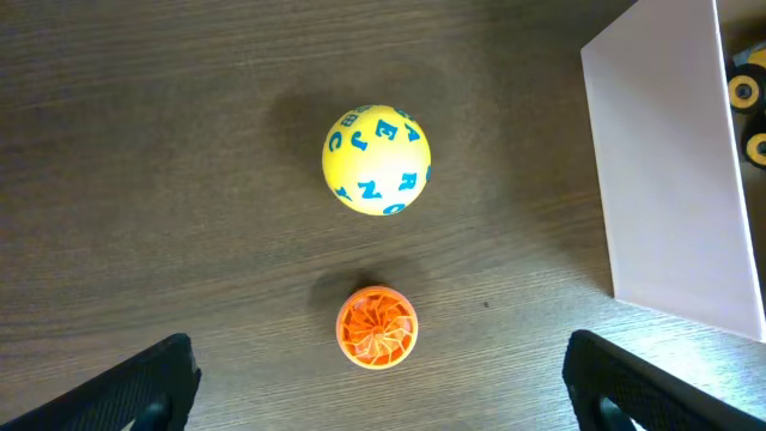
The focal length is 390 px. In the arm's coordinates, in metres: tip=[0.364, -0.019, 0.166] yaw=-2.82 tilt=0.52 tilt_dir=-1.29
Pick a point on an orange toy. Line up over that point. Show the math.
Orange toy: at (376, 327)
Going straight down, the gripper lands at: (377, 284)
Error right in the picture ≈ -0.001 m
Error up in the picture ≈ -0.025 m
Picture right, in the arm's axes = (cos(yaw), sin(yaw)) = (cos(-2.82), sin(-2.82)) = (-0.949, -0.316)
Picture up, in the arm's axes = (-sin(yaw), cos(yaw)) = (0.316, -0.949)
Move = error right × picture right + error up × picture up = -0.001 × (-0.949, -0.316) + (-0.025) × (0.316, -0.949) = (-0.007, 0.024) m
Target = tip + move = (0.364, -0.019) + (-0.007, 0.024) = (0.357, 0.005) m
Length of the move = √((-0.007)² + 0.024²) = 0.025 m
Already lined up (within 0.02 m)? 0.025 ≥ 0.02, so no
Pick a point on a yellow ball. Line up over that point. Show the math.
Yellow ball: at (376, 153)
Going straight down, the gripper lands at: (377, 284)
Error right in the picture ≈ -0.001 m
Error up in the picture ≈ 0.075 m
Picture right, in the arm's axes = (cos(yaw), sin(yaw)) = (cos(-2.82), sin(-2.82)) = (-0.949, -0.316)
Picture up, in the arm's axes = (-sin(yaw), cos(yaw)) = (0.316, -0.949)
Move = error right × picture right + error up × picture up = -0.001 × (-0.949, -0.316) + 0.075 × (0.316, -0.949) = (0.025, -0.071) m
Target = tip + move = (0.364, -0.019) + (0.025, -0.071) = (0.389, -0.090) m
Length of the move = √(0.025² + (-0.071)²) = 0.075 m
Already lined up (within 0.02 m)? 0.075 ≥ 0.02, so no
